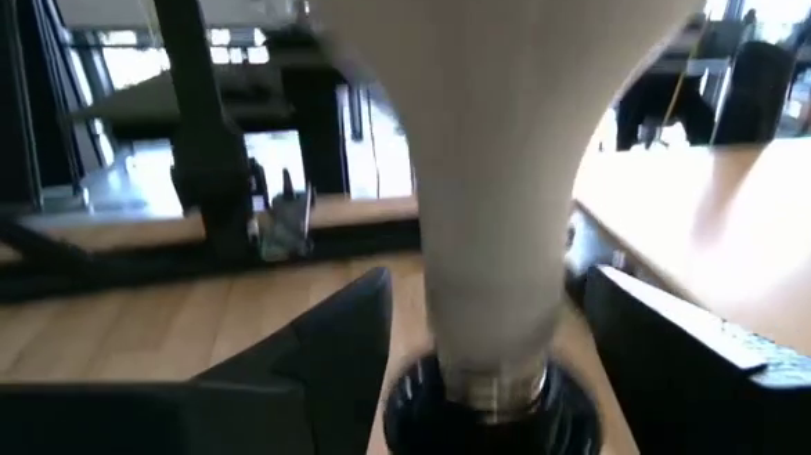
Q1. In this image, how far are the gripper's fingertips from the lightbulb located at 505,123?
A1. That's about 43 mm.

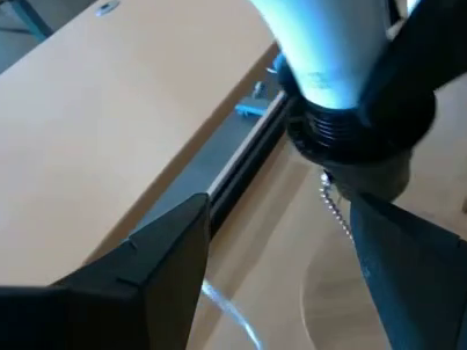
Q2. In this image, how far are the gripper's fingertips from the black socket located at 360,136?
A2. That's about 41 mm.

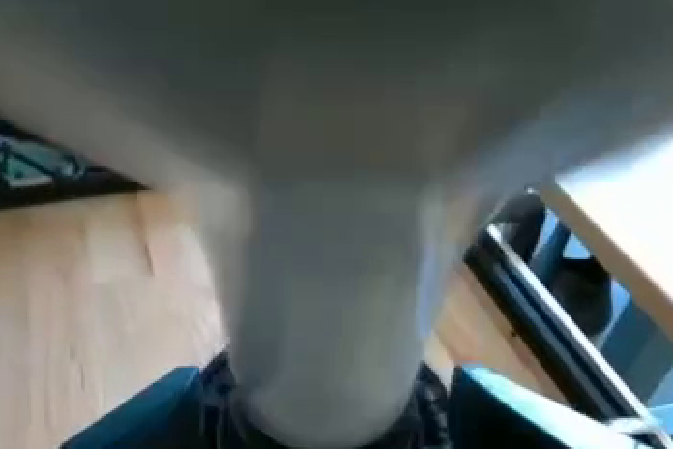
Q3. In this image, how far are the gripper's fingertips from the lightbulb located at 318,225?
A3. That's about 47 mm.

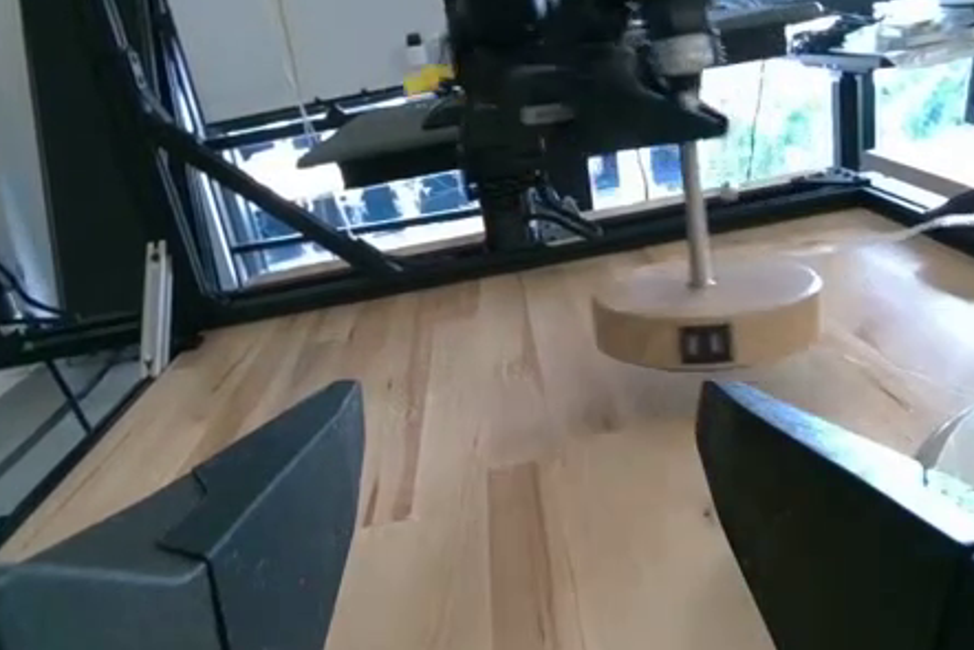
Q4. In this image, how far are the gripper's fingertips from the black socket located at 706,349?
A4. That's about 324 mm.

